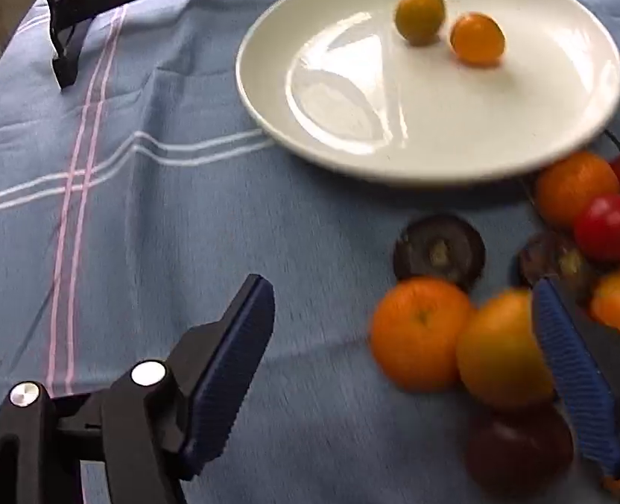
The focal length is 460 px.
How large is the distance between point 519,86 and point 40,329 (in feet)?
1.082

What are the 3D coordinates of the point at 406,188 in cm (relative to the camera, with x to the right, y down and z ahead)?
(5.1, -3.4, 23.9)

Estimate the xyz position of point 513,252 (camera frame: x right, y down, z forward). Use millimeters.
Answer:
(98, 2, 208)

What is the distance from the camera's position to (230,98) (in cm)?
30.8

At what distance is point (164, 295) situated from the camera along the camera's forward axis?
0.220 metres

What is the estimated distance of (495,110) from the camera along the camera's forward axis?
252mm

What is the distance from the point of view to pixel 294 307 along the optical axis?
214 millimetres

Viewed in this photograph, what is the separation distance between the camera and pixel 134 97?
0.320 metres

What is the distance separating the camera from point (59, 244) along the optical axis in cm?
25.5

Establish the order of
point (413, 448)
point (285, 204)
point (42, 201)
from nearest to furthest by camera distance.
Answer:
point (413, 448)
point (285, 204)
point (42, 201)

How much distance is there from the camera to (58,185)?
28.2cm

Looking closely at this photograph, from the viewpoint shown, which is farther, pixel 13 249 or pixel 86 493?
pixel 13 249

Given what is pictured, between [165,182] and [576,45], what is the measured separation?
0.292m

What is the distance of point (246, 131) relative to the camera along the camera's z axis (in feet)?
0.937

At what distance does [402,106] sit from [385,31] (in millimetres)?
90

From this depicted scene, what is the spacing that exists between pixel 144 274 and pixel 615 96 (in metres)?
0.271

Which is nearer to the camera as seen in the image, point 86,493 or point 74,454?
point 74,454

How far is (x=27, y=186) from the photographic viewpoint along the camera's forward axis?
286 millimetres

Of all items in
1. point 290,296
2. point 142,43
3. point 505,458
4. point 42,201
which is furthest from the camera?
point 142,43

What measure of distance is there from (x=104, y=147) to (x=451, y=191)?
0.764ft

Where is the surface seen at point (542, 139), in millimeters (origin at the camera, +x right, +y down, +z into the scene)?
(132, -62, 232)

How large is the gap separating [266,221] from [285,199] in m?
0.017

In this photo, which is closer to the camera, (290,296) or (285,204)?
(290,296)
